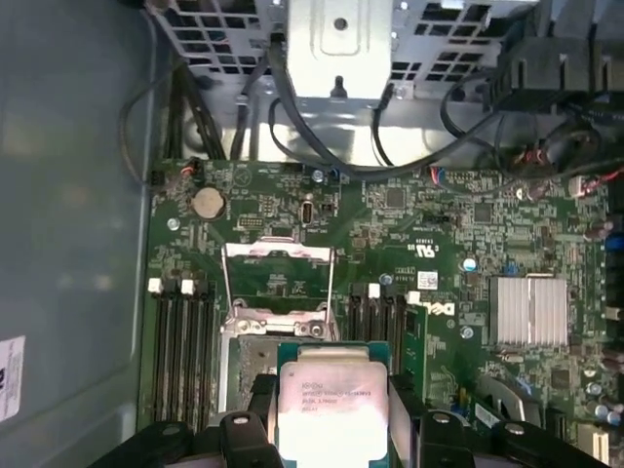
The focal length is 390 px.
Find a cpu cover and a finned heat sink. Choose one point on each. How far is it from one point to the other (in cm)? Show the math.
Cpu cover: pixel (298, 251), depth ≈ 23.1 cm
Finned heat sink: pixel (526, 311), depth ≈ 24.0 cm
Offset across the image ≈ 14.7 cm
Depth offset = 24.0 - 23.1 = 0.9 cm
Distance = √(offset across the image² + depth offset²) = √(14.7² + 0.9²) = 14.7 cm
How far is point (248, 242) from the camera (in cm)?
25.4
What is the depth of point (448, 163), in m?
0.267
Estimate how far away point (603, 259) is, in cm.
25.1
